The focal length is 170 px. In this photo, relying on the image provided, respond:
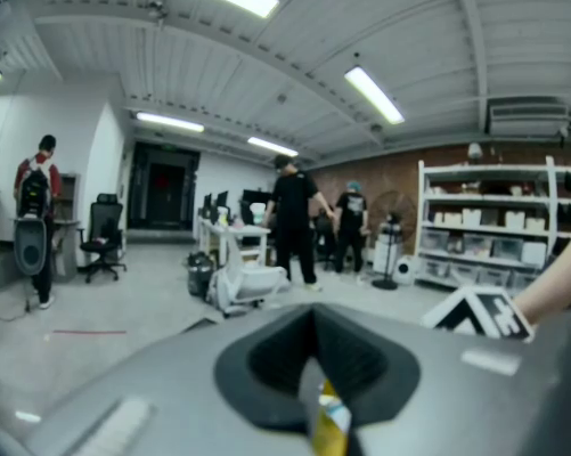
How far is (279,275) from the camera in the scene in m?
1.22

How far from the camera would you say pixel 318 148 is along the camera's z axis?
4.21m

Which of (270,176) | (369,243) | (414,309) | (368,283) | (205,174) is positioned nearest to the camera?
(414,309)

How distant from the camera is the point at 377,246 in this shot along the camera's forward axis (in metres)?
2.78

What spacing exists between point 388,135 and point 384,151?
34.6 centimetres

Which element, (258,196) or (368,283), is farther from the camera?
(258,196)

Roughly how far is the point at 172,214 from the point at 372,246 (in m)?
5.26

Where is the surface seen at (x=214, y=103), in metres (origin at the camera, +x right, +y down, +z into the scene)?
(-1.296, -2.145, 2.519)

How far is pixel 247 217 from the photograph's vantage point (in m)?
3.05

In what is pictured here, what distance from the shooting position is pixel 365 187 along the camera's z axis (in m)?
3.52

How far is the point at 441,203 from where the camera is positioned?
2.21m

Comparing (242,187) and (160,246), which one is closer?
(160,246)

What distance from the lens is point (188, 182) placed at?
4.67 meters

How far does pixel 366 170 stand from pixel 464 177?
2051mm

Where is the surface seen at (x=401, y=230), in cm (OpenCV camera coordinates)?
(196.5, 6.8, 252.2)

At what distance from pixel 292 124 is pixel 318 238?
236.0 cm

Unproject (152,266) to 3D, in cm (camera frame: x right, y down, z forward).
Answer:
(-215.2, 62.5, 244.6)

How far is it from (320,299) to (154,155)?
542.9 cm

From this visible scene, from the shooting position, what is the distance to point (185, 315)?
1.45m

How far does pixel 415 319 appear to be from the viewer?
4.405ft

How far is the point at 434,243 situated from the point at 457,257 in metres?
0.38

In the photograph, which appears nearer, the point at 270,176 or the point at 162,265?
the point at 162,265

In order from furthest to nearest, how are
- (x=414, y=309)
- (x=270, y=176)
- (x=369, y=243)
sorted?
(x=270, y=176), (x=369, y=243), (x=414, y=309)
